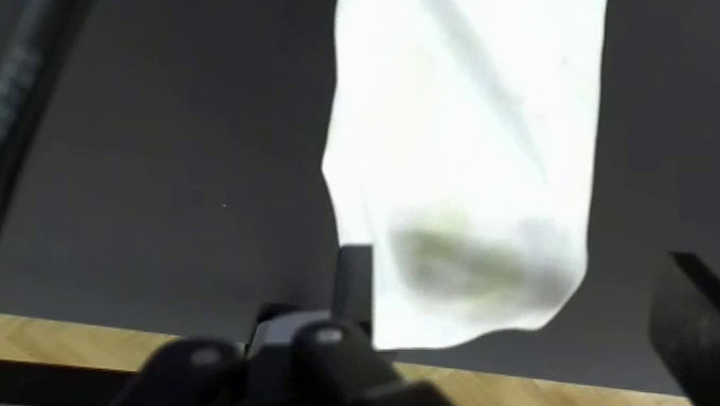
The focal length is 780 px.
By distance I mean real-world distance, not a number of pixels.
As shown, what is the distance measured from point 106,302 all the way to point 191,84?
0.198 meters

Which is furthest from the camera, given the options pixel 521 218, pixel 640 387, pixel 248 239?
pixel 640 387

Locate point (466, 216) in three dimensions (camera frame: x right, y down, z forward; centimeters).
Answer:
(2.6, 0.3, 19.0)

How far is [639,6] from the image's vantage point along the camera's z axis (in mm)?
433

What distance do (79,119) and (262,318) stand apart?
7.73 inches

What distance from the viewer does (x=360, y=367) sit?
115 mm

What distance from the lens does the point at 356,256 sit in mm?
155

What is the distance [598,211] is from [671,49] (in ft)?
0.392

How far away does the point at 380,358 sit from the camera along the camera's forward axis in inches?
4.66

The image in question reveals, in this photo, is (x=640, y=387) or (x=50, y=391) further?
(x=640, y=387)

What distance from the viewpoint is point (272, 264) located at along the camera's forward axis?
1.807 ft

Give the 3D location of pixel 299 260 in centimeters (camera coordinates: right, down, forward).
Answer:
(-4.3, 4.0, 54.8)

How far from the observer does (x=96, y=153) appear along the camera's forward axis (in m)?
0.498

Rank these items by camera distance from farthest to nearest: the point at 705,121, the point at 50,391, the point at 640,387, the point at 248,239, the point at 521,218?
the point at 640,387 > the point at 248,239 > the point at 705,121 > the point at 50,391 > the point at 521,218

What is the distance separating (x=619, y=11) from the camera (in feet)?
1.428

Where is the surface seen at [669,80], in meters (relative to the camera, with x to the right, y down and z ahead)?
(0.185, -0.073, 0.460)

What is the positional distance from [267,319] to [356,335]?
0.467 m

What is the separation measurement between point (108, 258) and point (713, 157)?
411 mm

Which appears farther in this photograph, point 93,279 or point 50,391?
point 93,279

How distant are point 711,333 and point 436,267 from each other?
2.74 inches

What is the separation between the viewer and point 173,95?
0.473 m

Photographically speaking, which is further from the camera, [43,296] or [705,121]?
[43,296]

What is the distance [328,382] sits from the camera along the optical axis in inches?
4.40
